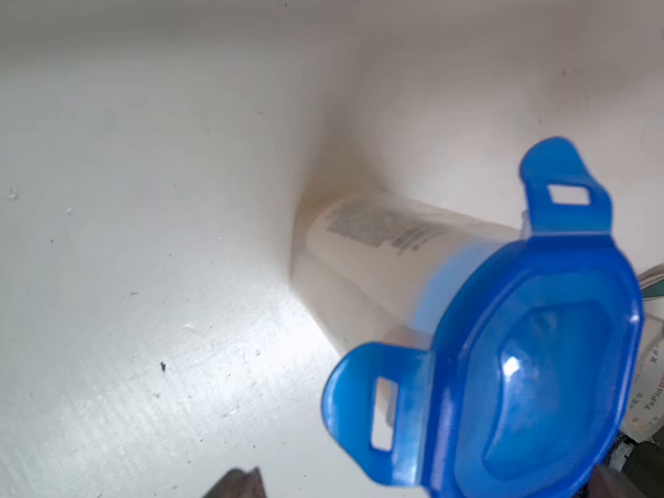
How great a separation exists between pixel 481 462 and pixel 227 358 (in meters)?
0.152

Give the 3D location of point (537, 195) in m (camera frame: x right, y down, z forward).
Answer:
(0.054, -0.013, 0.109)

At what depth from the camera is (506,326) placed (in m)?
0.108

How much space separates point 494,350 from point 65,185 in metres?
0.173

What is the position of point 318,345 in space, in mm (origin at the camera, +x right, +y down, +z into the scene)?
(-5, 49, 255)

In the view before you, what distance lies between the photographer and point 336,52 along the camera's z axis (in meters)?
0.219

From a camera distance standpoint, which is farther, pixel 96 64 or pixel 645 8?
pixel 645 8

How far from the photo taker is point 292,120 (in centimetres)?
22.0

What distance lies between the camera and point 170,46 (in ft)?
0.647

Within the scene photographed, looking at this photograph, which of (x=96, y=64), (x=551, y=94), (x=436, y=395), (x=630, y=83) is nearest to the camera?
(x=436, y=395)

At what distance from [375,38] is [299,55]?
0.040 m

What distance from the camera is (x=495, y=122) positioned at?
0.260 metres

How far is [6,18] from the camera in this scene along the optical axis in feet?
0.590

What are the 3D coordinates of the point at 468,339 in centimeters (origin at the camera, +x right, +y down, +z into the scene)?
(3.3, 2.0, 10.3)

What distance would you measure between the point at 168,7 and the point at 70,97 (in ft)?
0.160

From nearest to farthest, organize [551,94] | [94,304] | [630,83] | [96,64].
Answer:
1. [96,64]
2. [94,304]
3. [551,94]
4. [630,83]

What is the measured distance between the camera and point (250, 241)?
0.228 meters

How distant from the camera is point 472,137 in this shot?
0.257 metres

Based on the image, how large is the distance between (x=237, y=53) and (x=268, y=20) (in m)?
0.019

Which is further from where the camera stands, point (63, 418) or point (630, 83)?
point (630, 83)

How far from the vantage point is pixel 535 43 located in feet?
0.845

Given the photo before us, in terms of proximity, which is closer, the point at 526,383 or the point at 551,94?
the point at 526,383

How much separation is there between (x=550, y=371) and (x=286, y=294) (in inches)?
5.79
